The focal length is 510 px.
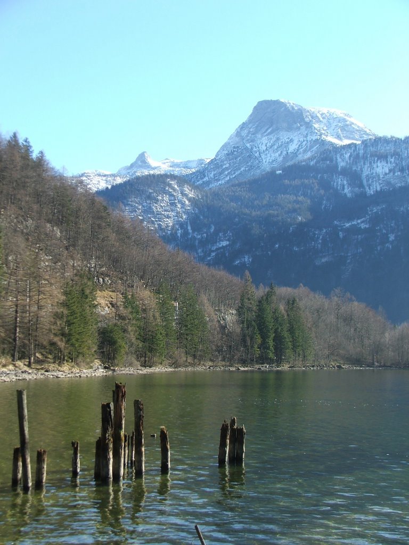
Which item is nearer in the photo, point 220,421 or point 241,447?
point 241,447

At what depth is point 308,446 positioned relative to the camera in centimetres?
3191

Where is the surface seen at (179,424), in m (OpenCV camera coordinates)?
(-1.87, 11.53, 38.47)

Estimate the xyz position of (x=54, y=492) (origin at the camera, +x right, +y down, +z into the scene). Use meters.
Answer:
(-6.17, 9.04, 20.95)

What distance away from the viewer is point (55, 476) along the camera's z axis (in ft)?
76.6

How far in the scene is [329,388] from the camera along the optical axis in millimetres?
74750

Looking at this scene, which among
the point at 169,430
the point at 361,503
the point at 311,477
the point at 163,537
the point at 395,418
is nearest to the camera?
the point at 163,537

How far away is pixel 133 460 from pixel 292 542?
9.71m

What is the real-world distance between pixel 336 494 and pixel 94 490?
10283mm

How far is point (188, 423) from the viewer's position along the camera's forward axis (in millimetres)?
39031

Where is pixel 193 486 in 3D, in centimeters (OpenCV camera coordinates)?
(-51, 944, 2247)

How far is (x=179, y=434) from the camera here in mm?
34656

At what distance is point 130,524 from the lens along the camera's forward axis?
1806 centimetres

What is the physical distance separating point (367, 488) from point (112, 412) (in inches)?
472

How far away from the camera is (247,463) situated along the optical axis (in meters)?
26.9

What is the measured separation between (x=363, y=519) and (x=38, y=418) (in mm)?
26265

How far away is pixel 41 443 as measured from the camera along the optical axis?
29.5 m

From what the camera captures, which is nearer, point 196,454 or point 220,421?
point 196,454

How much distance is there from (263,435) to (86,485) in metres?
16.3

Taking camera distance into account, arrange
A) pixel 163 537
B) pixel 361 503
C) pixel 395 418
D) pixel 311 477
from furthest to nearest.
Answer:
pixel 395 418 → pixel 311 477 → pixel 361 503 → pixel 163 537

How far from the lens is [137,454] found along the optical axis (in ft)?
76.4

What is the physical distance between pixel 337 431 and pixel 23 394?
25.1m

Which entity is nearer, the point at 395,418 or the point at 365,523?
the point at 365,523
